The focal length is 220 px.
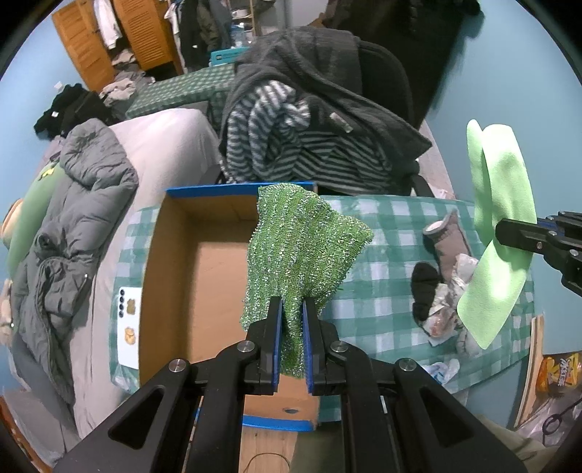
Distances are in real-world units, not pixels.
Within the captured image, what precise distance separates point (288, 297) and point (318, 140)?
0.51 meters

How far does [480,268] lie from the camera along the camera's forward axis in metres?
0.12

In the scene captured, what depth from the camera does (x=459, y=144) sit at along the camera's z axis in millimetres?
644

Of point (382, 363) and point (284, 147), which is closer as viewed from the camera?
point (382, 363)

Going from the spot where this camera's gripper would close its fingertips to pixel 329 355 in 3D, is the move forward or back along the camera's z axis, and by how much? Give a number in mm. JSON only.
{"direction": "back", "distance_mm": 55}

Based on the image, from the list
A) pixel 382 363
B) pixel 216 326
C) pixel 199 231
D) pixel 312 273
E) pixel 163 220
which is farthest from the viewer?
pixel 199 231

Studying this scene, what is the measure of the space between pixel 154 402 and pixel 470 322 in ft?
0.68

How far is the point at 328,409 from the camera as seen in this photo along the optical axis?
0.909 feet

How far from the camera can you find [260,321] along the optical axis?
0.10 metres

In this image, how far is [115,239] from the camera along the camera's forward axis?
0.67 meters

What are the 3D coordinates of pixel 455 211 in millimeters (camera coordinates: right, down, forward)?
(297, -60, 316)

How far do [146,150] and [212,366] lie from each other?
43.87 inches

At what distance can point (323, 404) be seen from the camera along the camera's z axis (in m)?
0.28

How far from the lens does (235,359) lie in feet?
0.23

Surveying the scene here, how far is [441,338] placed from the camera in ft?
0.94

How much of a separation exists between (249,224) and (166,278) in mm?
169

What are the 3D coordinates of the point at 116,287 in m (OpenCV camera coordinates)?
(-0.356, 0.089, 0.352)

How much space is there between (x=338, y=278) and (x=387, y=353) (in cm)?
27.4

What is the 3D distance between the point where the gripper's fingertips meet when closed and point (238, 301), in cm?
23.6

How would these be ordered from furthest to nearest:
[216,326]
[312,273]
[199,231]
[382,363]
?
[199,231] → [216,326] → [312,273] → [382,363]

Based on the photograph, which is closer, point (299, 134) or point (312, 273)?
point (312, 273)

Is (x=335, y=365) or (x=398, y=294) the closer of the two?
(x=335, y=365)

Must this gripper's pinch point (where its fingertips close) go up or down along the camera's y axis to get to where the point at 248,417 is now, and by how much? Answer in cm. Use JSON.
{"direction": "down", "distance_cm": 16.7}

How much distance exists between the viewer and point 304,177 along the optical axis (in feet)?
1.89

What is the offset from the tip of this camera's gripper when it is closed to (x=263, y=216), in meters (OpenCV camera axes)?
(-0.015, -0.052, 0.001)

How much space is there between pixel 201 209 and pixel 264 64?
339 millimetres

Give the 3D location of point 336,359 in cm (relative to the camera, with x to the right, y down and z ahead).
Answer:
(1.7, 4.3, 7.4)
